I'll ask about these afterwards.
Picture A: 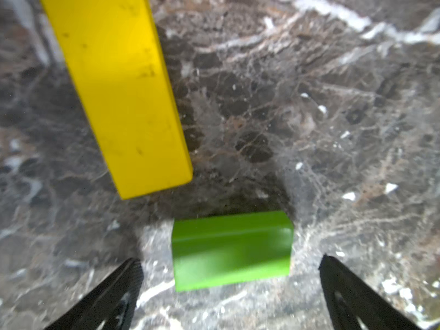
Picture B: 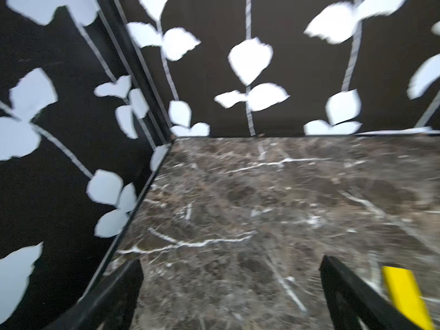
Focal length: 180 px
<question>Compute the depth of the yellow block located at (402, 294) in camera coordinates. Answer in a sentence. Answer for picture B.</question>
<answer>Along the camera's viewing axis, the yellow block located at (402, 294) is 24.9 cm out.</answer>
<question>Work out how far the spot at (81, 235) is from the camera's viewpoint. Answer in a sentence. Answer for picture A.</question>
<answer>Measured from the camera, the spot at (81, 235) is 9.5 cm away.</answer>
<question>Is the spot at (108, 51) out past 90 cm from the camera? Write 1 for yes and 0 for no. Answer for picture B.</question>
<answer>0</answer>
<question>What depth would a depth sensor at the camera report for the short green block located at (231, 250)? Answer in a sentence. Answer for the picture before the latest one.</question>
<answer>The camera sees the short green block located at (231, 250) at a depth of 8.5 cm.</answer>
